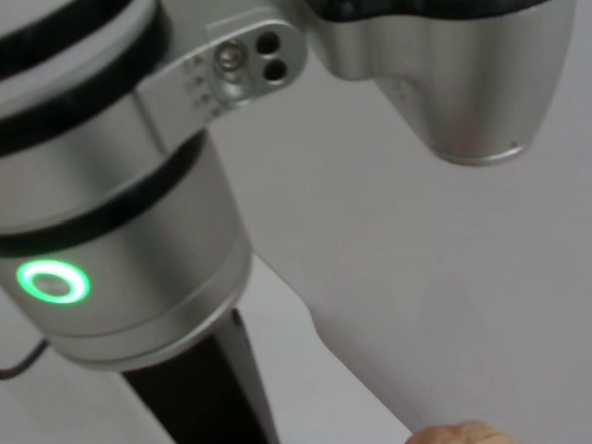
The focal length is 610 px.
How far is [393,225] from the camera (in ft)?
1.608

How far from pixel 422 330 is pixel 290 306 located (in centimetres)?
12.7

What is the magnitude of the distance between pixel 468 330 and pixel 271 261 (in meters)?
0.203

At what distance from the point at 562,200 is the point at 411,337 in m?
0.176

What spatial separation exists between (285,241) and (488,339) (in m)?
0.203

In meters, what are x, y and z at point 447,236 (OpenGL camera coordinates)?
(0.115, -0.011, -0.463)

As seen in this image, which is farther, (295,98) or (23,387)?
(295,98)

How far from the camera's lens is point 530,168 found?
1.340ft

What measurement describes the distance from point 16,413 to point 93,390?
50 mm

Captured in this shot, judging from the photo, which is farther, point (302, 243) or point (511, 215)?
point (302, 243)

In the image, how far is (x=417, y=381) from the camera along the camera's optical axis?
1.713 feet

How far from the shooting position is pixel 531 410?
0.456 meters

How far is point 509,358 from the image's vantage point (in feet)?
1.502

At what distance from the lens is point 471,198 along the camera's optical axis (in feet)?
1.450

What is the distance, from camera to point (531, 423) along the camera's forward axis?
459mm

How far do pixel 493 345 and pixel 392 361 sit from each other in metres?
0.100

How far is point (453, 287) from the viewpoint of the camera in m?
0.472

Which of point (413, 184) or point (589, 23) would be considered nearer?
point (589, 23)

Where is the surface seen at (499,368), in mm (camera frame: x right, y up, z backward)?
(155, -112, -465)

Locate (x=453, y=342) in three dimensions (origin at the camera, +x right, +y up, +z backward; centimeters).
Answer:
(12.5, -9.6, -48.6)

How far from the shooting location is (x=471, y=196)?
0.441m
